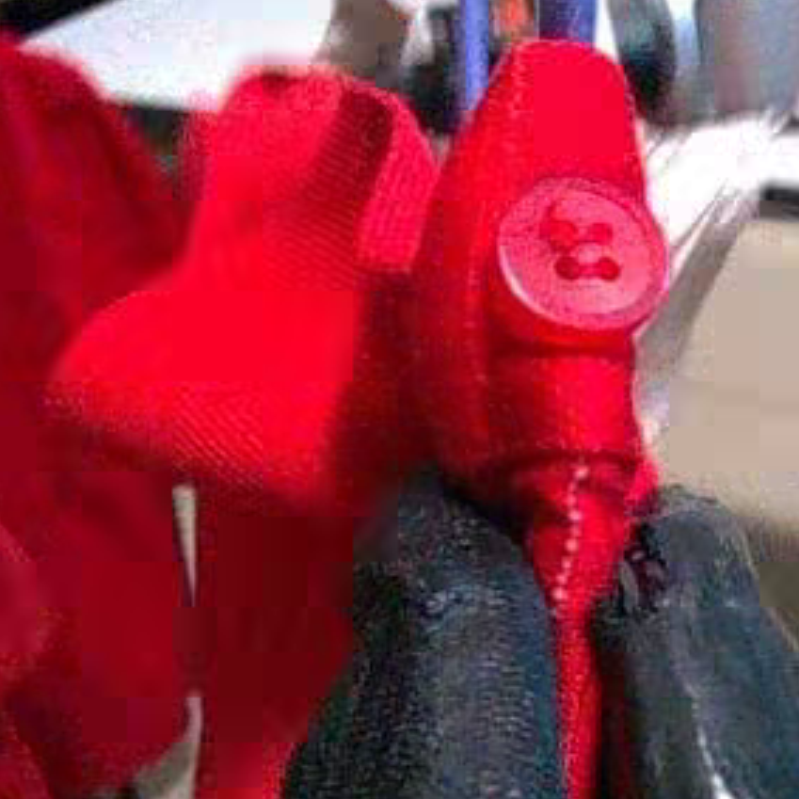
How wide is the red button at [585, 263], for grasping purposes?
1.2cm
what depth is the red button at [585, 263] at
Roughly 8.1cm from the viewpoint.
